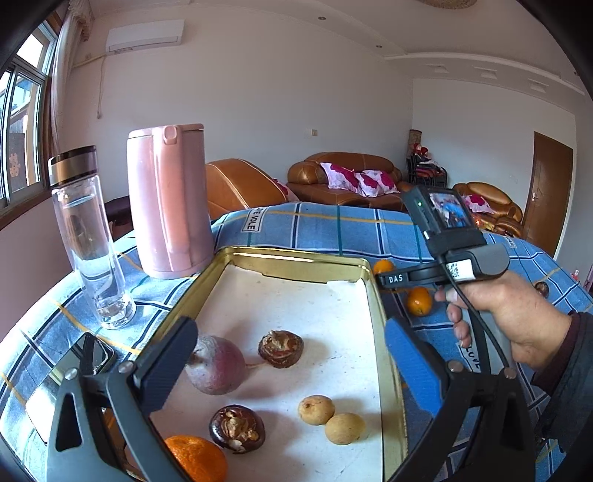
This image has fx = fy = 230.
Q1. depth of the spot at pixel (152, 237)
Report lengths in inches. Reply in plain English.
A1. It's about 11 in away.

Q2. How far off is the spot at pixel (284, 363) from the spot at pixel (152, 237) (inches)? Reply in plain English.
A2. About 10 in apart.

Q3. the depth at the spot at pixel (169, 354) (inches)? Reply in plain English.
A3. Roughly 3 in.

